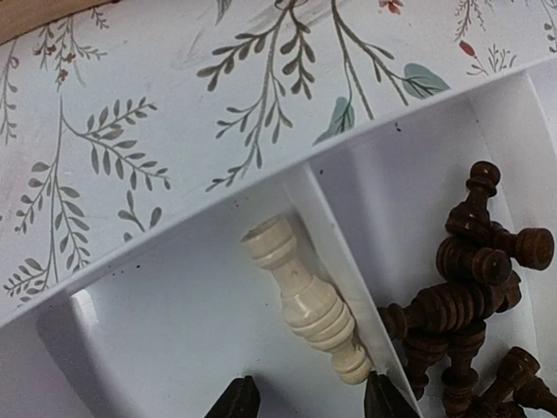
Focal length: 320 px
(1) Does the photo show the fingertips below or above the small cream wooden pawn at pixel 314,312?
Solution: Below.
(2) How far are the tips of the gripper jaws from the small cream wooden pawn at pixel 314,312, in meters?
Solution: Roughly 0.030 meters.
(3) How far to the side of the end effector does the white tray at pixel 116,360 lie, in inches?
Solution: Left: 2.4 inches.
